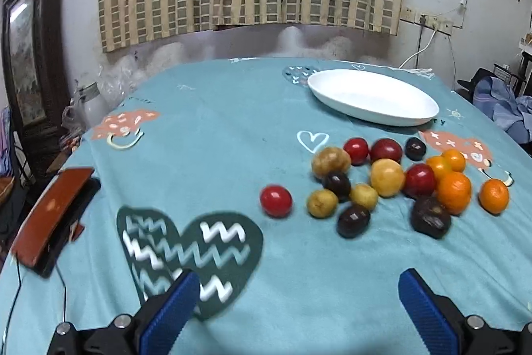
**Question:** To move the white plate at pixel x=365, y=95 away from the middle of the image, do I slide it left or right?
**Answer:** Right.

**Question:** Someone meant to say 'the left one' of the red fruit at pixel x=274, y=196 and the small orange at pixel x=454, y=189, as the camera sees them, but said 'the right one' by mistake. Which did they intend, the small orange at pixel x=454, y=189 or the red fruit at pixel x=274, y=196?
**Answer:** The red fruit.

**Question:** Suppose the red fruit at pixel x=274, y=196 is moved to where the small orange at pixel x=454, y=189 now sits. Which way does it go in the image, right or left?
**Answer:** Right.

